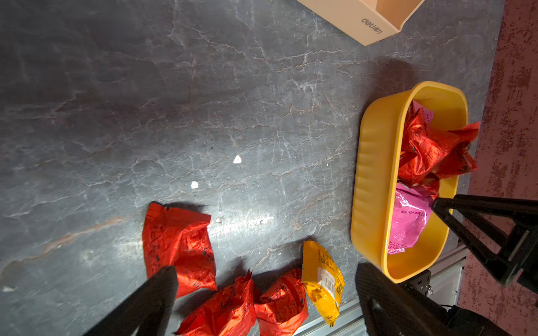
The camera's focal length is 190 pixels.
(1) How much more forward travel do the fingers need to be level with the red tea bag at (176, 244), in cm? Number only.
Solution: 5
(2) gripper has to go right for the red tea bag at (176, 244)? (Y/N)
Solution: N.
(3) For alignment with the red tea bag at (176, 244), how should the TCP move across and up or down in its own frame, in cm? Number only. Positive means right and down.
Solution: (-7, 4)
